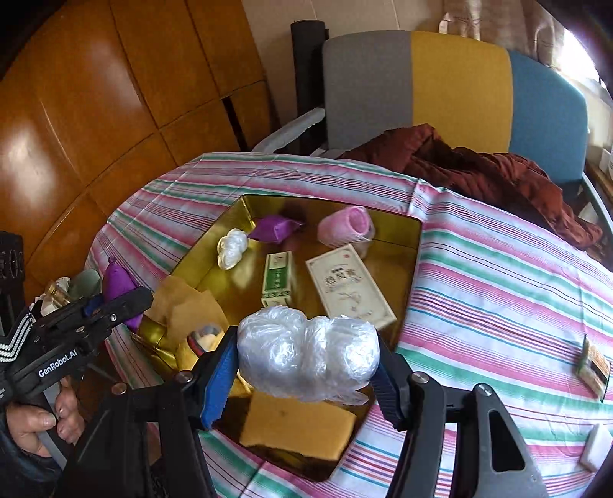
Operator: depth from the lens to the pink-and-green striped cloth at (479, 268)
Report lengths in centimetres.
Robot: About 24.3 cm.
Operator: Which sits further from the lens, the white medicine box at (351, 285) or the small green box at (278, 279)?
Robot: The small green box.
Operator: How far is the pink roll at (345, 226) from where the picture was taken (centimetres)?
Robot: About 25.3 cm.
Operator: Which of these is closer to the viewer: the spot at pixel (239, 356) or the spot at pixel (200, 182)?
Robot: The spot at pixel (239, 356).
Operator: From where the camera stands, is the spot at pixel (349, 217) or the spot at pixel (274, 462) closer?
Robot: The spot at pixel (274, 462).
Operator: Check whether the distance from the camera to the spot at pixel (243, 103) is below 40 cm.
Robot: No.
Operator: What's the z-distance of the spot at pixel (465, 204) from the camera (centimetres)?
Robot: About 31.7 cm.
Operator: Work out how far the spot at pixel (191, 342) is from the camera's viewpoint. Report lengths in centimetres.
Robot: About 17.8 cm.
